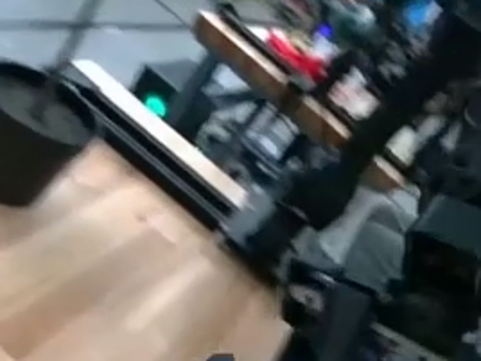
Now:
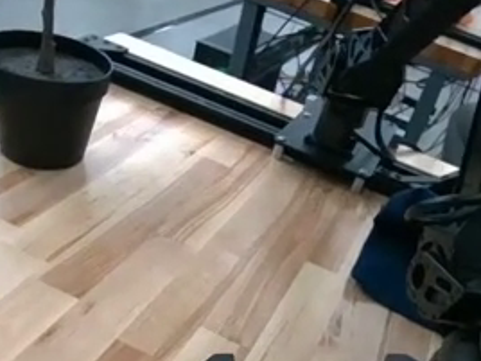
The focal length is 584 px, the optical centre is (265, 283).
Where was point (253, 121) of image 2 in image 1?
[203, 201]
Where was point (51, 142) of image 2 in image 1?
[19, 183]
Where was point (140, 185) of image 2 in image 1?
[91, 245]
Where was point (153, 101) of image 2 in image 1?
[114, 151]
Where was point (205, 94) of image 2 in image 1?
[164, 158]
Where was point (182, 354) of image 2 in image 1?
out of view
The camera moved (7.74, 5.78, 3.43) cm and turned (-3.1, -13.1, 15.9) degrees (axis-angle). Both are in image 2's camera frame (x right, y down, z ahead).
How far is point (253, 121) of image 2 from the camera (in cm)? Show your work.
Same point in image 1: (203, 201)
Lens distortion: small
With the camera's turn undone = (203, 201) rotated by (3.1, 13.1, -15.9) degrees = (311, 171)
Disparity in x = 311 - 253 = 58 px
Pixels from centre = 311 - 265 = 46 px
Depth = (focal length · move right - pixels from centre · move ahead) / disparity = (584 · 7.74 - 46 · 3.43) / 58 = (4520.16 - 157.78) / 58 = 4362.38 / 58 = 75.2 cm
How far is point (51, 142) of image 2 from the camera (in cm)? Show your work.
Same point in image 1: (19, 183)
Lens distortion: small
With the camera's turn undone = (19, 183) rotated by (3.1, 13.1, -15.9) degrees = (141, 208)
Disparity in x = 141 - 51 = 90 px
Pixels from centre = 141 - 265 = -124 px
Depth = (focal length · move right - pixels from centre · move ahead) / disparity = (584 · 7.74 - (-124) · 3.43) / 90 = (4520.16 - (-425.32)) / 90 = 4945.48 / 90 = 54.9 cm
